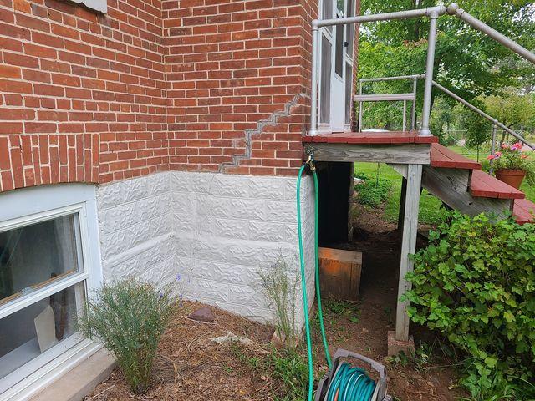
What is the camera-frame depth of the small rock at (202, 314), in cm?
340.1
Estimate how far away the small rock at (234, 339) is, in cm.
310.9
